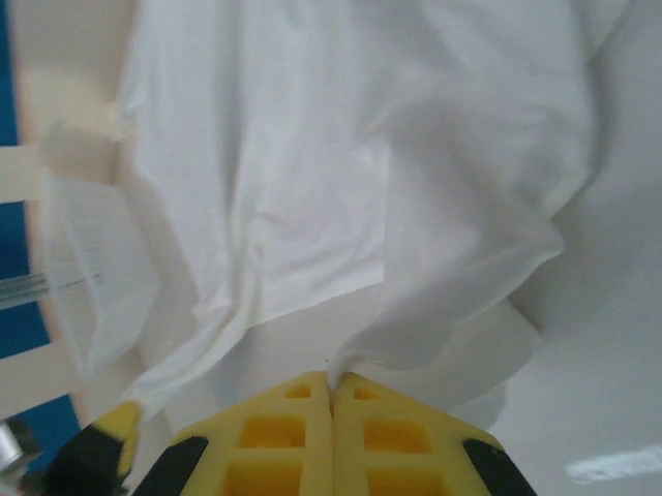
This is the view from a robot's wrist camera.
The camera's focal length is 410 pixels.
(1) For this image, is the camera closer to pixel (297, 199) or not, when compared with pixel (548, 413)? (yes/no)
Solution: no
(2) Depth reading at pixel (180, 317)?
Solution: roughly 59.3 cm
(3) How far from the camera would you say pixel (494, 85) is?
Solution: roughly 19.9 cm
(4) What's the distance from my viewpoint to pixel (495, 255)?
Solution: roughly 19.9 cm
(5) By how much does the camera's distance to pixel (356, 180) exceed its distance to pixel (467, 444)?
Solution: roughly 21.7 cm
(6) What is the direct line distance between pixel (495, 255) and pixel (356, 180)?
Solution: roughly 11.4 cm
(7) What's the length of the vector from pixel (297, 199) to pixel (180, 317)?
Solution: roughly 35.3 cm
